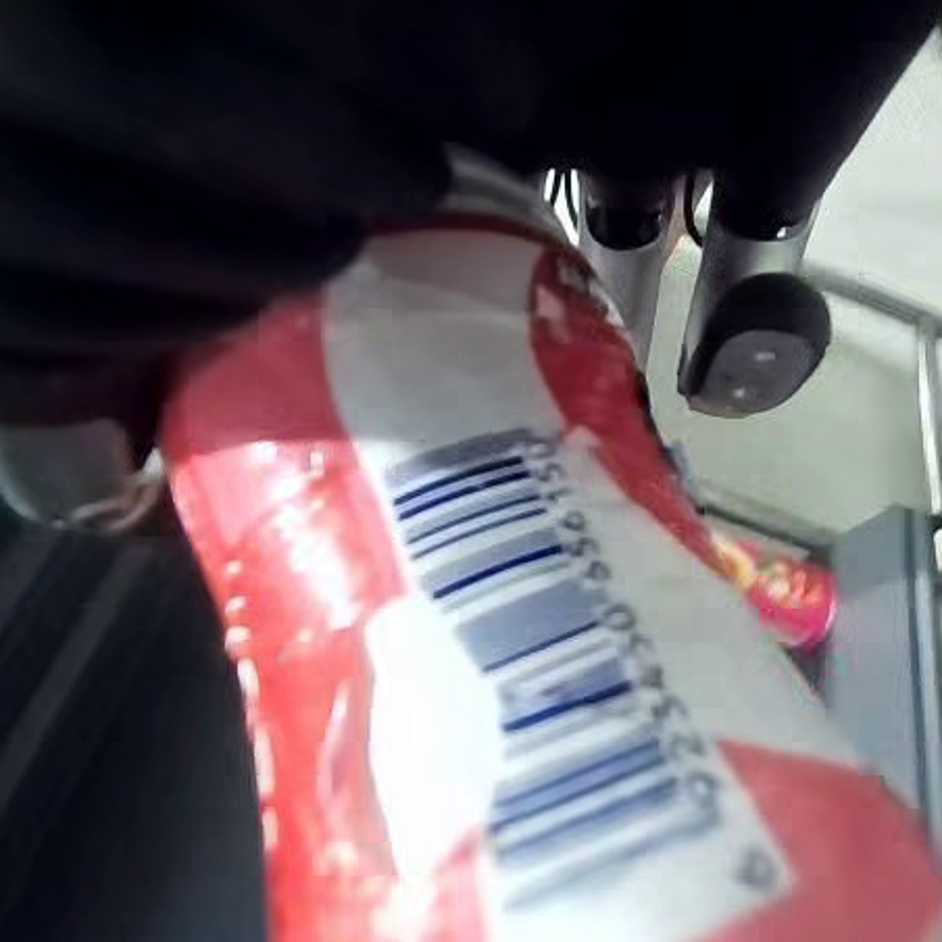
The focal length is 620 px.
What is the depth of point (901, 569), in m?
0.340
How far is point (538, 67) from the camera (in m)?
0.060
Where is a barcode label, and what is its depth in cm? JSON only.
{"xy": [611, 780], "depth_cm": 5.1}
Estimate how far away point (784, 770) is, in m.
0.052
